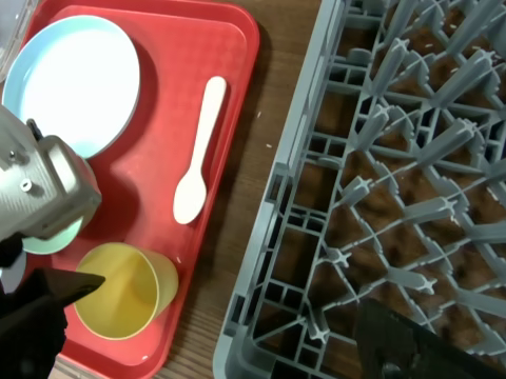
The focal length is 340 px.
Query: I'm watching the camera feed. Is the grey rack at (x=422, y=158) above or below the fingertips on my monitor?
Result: In the image, the grey rack at (x=422, y=158) is above the fingertips.
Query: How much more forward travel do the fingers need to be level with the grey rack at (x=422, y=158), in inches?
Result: Around 8.0 inches to go.
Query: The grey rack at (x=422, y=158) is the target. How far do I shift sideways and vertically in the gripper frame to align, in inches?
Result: The in-plane displacement from the gripper axis to the grey rack at (x=422, y=158) amounts to 7.2 inches right and 1.0 inches down.
